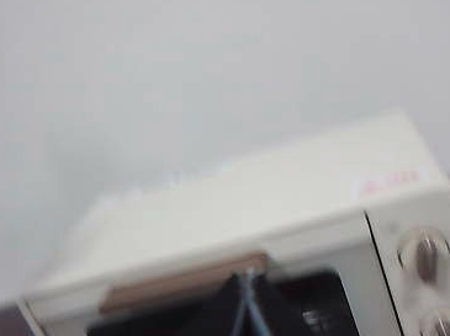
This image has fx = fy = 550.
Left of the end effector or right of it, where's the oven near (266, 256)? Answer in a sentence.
To center on the oven near (266, 256), the arm must translate right.
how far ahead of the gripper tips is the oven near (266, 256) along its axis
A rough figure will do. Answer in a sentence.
Measured along the approach axis, the fingertips are short of the oven near (266, 256) by 25 cm.
